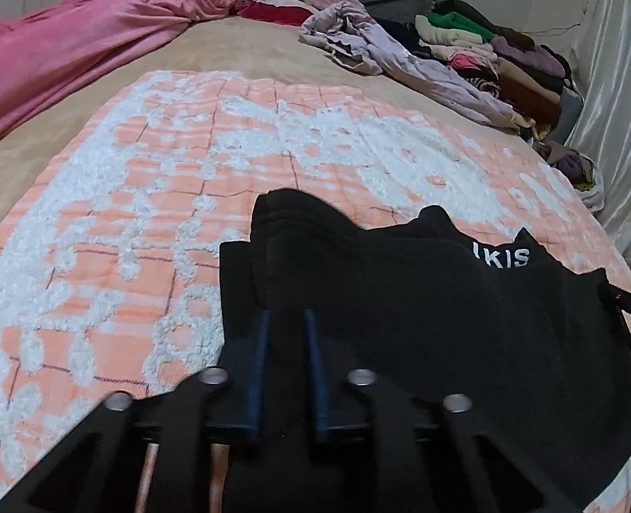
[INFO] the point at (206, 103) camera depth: 32.8 centimetres
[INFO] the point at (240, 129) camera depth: 29.9 centimetres
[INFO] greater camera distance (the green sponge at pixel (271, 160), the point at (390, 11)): not in view
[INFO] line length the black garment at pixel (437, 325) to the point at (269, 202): 11.5 centimetres
